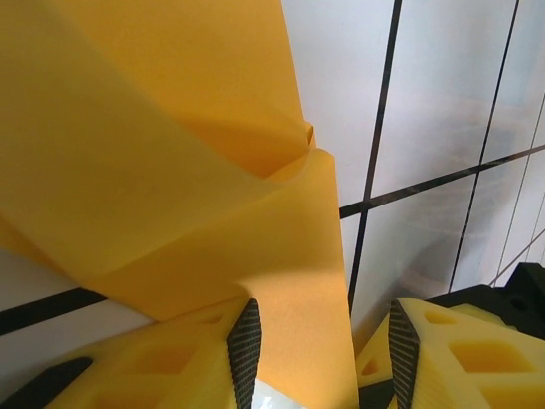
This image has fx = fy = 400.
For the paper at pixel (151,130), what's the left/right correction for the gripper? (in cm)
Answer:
2.8 to the left
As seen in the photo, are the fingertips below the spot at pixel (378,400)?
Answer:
no
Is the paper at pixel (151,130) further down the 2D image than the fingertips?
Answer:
no
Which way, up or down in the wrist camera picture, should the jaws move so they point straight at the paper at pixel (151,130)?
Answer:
up
